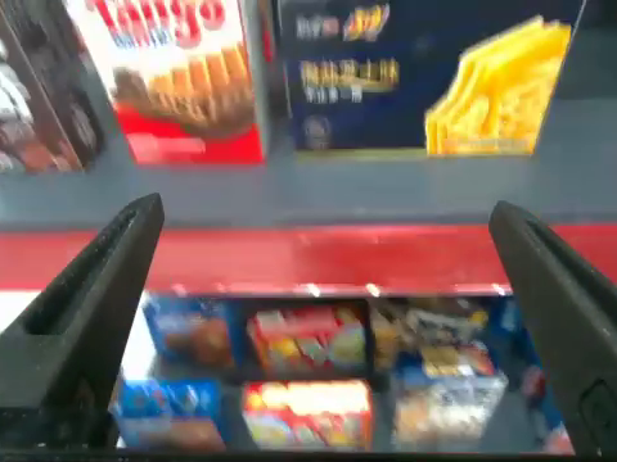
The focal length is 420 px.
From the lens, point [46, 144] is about 11.6 in away.
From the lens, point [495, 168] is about 11.1 in away.
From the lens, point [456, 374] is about 17.6 in away.
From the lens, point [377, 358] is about 23.7 in away.
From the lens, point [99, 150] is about 12.7 in away.
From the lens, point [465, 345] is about 18.6 in away.
